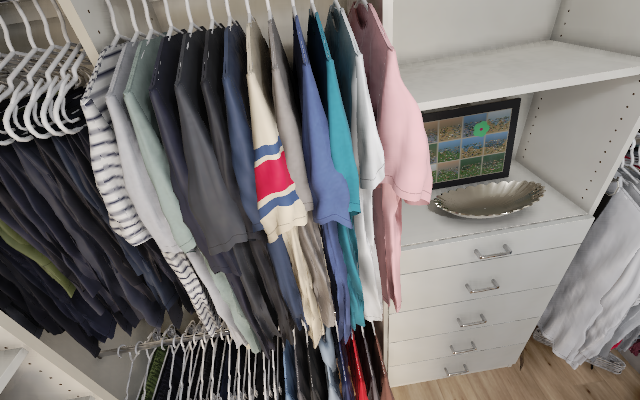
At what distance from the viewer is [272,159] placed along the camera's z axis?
482 millimetres

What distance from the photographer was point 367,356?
116.7cm

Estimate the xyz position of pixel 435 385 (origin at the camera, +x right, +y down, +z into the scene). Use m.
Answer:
(0.692, 1.111, 1.776)

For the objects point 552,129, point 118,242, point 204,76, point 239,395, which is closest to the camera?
point 204,76

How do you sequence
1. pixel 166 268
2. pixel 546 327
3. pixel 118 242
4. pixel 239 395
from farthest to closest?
pixel 546 327
pixel 239 395
pixel 166 268
pixel 118 242

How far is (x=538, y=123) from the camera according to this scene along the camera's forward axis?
3.422 ft

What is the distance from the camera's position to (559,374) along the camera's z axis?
5.705 ft

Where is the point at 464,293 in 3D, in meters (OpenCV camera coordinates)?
(0.513, 0.332, 1.052)

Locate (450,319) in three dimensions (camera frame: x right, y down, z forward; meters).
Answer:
(0.503, 0.461, 1.143)

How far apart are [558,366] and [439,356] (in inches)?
41.42

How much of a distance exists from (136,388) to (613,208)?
1974mm

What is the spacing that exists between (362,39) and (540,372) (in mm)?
2156

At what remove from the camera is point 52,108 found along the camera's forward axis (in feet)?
1.569

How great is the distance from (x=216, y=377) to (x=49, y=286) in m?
0.861

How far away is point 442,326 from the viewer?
116.7 centimetres

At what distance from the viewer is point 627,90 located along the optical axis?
0.744m

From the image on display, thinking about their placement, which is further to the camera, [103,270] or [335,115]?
[103,270]

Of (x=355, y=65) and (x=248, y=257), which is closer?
(x=355, y=65)

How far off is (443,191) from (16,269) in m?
1.212

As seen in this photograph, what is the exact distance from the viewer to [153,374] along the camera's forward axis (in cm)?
133.9

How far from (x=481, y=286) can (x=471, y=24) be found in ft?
2.793

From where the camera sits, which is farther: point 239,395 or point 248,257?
point 239,395

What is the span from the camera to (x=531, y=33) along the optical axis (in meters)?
0.925
